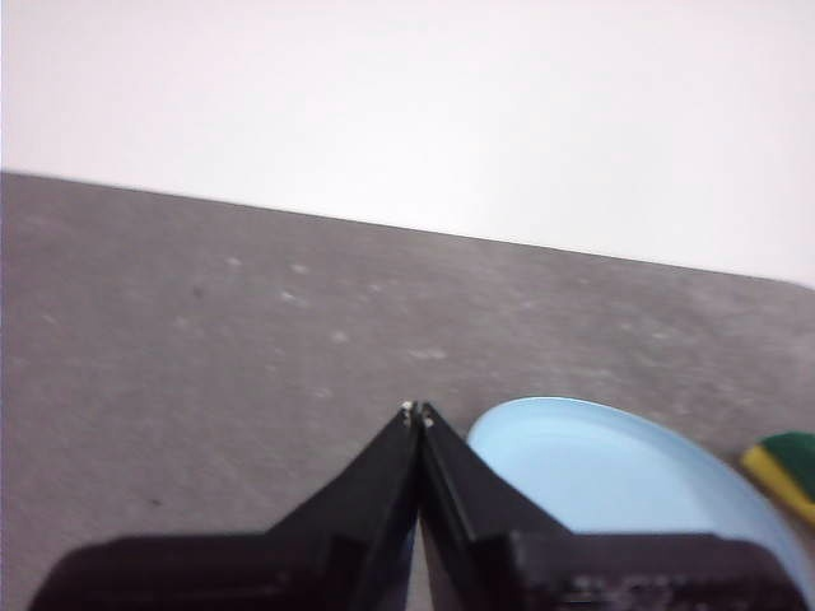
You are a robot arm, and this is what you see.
Input: Measure the sideways offset of the sponge from the jaws. Answer in mm.
Output: 265 mm to the right
Input: Is moving up or moving down in the wrist cam view what aims the gripper at the sponge?
Output: down
Input: Along the approach direction, how far must the gripper still advance to reach the sponge (mm)?
Output: roughly 255 mm
